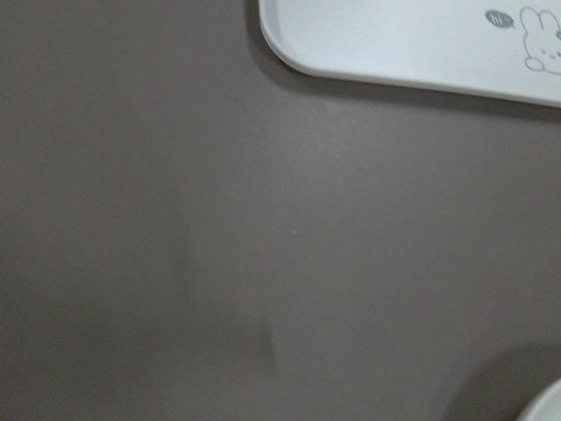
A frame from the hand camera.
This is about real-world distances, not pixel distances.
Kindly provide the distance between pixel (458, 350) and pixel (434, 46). 20.6cm.
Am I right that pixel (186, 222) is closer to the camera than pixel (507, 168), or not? Yes.
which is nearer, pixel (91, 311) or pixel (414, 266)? Pixel (91, 311).
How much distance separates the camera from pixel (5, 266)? 18.4cm.
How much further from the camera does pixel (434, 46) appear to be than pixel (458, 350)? 5.7cm.
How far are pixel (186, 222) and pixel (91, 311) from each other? 6.1cm.
